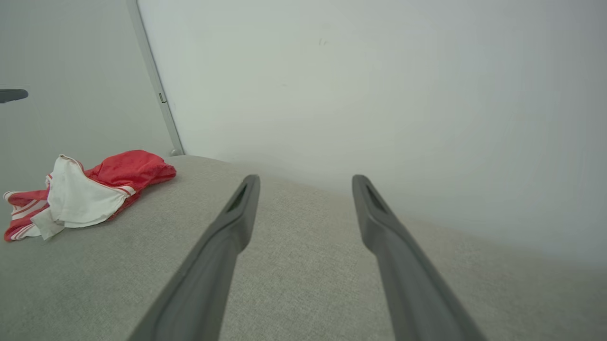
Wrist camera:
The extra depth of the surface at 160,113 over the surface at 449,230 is 0.55 m.
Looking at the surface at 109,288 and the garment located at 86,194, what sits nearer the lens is the surface at 109,288.
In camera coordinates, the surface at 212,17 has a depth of 0.61 m.
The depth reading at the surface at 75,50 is 0.63 m.
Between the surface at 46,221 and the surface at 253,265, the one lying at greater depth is the surface at 46,221.
